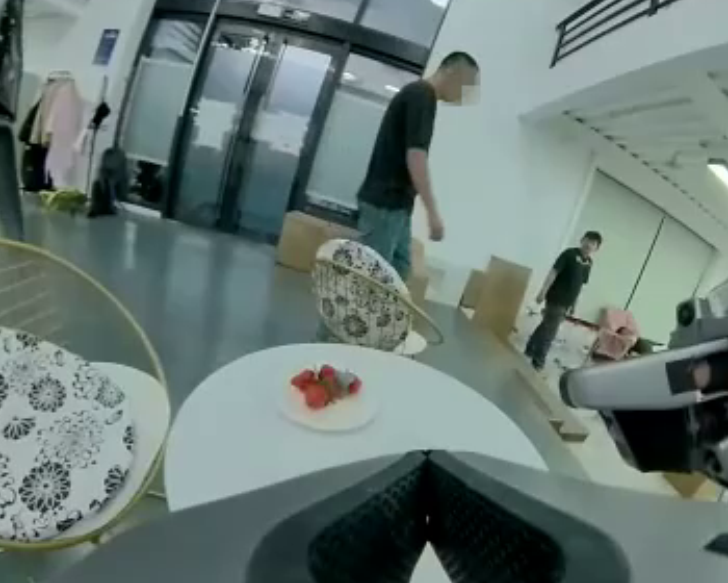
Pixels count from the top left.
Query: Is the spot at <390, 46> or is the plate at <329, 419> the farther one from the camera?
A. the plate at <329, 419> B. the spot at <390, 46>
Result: B. the spot at <390, 46>
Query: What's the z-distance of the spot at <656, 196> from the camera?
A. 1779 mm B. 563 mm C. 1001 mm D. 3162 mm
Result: D. 3162 mm
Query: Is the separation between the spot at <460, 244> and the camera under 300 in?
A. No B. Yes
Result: B. Yes
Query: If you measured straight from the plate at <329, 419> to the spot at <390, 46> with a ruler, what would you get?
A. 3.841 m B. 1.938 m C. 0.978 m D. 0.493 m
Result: A. 3.841 m
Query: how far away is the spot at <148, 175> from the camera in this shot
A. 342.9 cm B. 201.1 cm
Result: A. 342.9 cm
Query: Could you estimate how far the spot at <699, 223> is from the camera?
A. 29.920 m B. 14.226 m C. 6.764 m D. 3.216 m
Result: D. 3.216 m
